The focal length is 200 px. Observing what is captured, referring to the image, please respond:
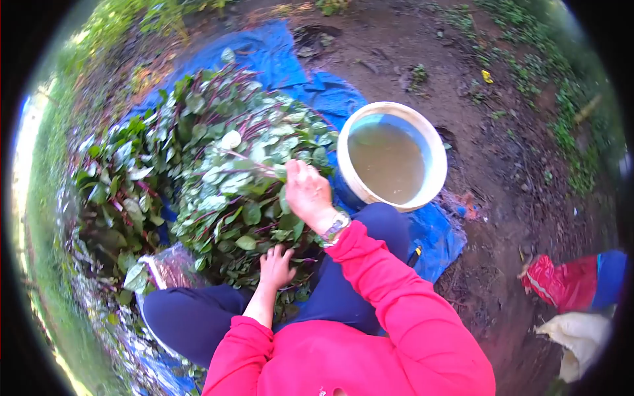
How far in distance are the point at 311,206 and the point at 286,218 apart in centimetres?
24.6

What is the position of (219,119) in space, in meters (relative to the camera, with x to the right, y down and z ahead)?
(-0.379, -0.307, 0.636)

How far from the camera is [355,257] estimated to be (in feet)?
1.054

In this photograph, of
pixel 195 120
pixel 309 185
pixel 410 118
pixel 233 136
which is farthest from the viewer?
pixel 195 120

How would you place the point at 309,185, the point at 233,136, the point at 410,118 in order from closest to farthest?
the point at 309,185
the point at 233,136
the point at 410,118

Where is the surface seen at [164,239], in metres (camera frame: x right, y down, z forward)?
(-0.652, 0.152, 0.645)

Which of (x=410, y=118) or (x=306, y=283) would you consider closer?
(x=410, y=118)

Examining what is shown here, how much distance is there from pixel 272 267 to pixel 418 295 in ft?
1.252

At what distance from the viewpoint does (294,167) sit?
0.363 meters

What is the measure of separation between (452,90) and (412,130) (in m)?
0.757

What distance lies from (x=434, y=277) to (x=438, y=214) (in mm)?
279

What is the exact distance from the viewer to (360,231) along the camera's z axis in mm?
331

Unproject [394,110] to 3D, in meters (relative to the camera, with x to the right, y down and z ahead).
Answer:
(0.209, -0.265, 0.515)

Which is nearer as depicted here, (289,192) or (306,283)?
(289,192)

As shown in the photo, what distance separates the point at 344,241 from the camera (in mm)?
325

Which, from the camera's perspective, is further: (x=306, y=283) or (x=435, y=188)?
(x=306, y=283)

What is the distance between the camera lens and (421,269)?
72.6cm

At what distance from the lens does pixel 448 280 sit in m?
0.744

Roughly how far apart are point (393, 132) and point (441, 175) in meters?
0.215

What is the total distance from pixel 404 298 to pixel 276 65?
1.069 m

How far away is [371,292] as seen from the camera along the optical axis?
0.316 meters

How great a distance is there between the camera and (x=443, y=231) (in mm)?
784

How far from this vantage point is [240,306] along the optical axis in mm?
468
